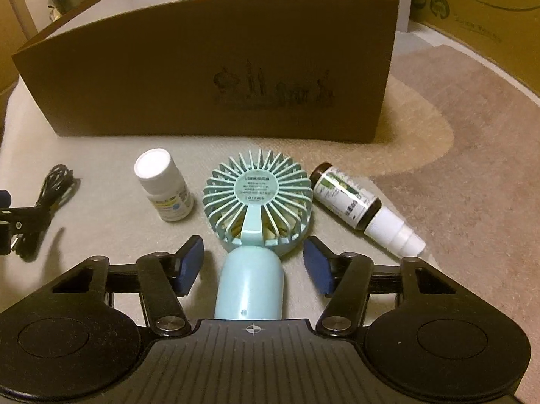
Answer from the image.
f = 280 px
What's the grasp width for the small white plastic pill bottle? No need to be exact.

3 cm

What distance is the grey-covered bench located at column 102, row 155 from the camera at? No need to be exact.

24 cm

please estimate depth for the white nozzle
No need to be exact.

15 cm

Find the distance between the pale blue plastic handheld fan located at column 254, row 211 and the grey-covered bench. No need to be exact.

18 cm

